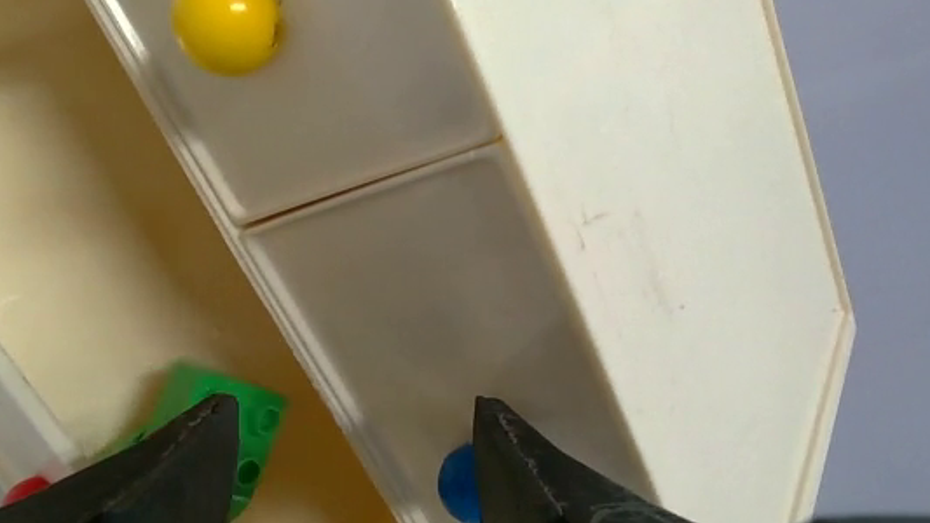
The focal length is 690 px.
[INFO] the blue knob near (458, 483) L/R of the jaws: right
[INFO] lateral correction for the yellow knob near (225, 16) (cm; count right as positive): -2
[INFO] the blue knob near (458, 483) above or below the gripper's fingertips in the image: below
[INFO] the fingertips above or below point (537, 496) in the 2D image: above
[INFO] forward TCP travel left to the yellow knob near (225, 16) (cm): 3
